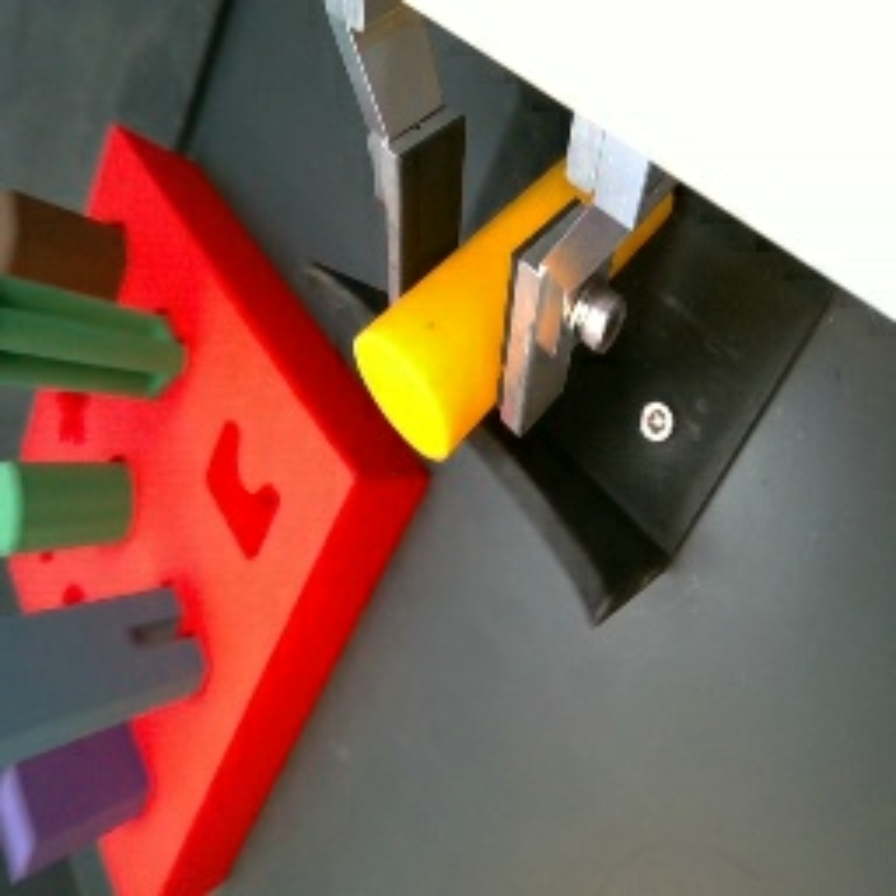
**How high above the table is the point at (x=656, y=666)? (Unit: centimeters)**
0.0

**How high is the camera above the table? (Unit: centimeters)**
19.7

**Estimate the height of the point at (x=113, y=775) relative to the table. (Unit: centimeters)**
6.4

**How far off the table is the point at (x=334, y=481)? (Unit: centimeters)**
4.9

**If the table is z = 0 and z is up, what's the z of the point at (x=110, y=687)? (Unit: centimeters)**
8.9

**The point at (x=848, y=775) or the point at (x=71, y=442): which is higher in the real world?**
point at (x=71, y=442)

